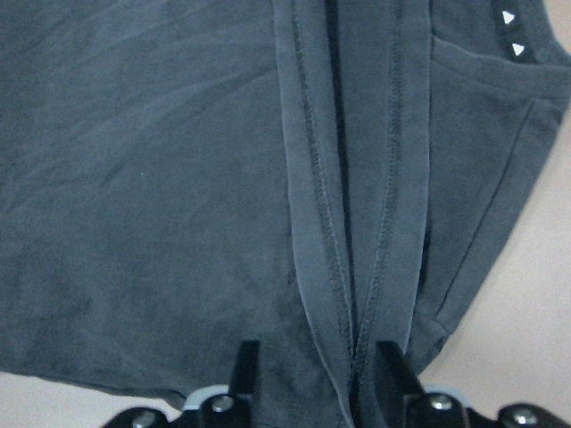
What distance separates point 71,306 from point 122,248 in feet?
0.141

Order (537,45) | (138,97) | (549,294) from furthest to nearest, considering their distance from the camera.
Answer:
(138,97), (537,45), (549,294)

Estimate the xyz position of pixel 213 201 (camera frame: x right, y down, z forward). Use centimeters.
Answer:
(-4.4, -0.6, 24.6)

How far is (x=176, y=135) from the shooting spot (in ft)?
0.861

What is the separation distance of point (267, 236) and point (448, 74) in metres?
0.144

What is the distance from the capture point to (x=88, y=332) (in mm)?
233

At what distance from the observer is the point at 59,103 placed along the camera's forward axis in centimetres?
28.8

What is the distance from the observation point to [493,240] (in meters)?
0.215

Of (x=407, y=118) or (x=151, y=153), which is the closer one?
(x=407, y=118)

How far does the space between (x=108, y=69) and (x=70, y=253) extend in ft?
0.432

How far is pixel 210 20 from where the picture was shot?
283 millimetres

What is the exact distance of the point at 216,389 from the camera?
123 millimetres

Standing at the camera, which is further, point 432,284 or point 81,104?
point 81,104

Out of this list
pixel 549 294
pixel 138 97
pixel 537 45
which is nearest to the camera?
pixel 549 294

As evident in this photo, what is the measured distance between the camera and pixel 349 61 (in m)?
0.253

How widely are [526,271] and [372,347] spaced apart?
9.2 cm

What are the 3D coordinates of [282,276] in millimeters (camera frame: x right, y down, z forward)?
(-2, 35, 224)

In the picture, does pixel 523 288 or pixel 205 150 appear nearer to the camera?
pixel 523 288

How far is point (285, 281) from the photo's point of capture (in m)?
0.223

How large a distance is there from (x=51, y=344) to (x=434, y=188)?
0.232 m

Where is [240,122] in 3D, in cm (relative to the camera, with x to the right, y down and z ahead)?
(-2.9, -5.7, 26.1)

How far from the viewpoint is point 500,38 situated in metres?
0.244

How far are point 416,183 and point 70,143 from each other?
0.222 metres
